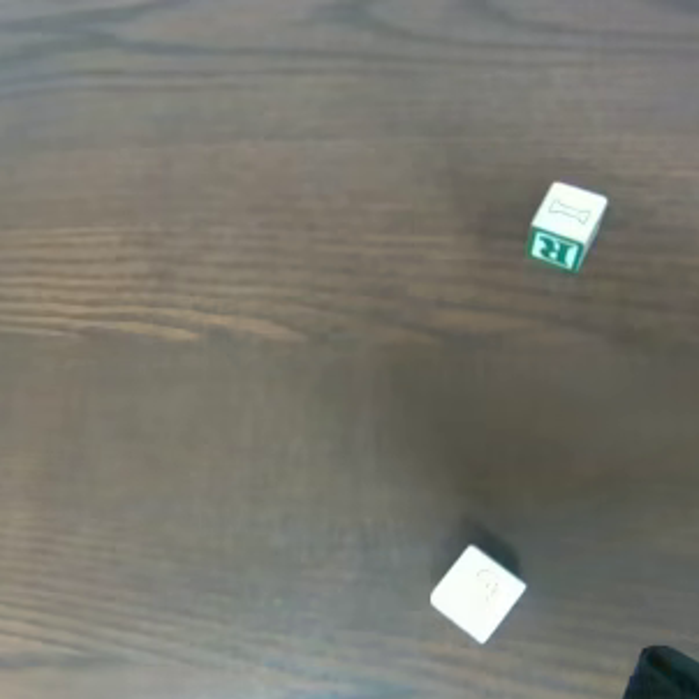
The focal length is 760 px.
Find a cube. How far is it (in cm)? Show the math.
Position in the image: (570, 216)
Edges: (551, 265), (578, 188)
Span in the image = sqrt((578 - 551)**2 + (265 - 188)**2) = 82 px
Actual span ~ 4.1 cm
Distance from the camera = focal length * actual span / span in the image = 760 * 4.1 / 82 = 38.0 cm
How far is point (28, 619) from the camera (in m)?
0.40
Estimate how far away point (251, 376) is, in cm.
42.3
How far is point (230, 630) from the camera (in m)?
0.38
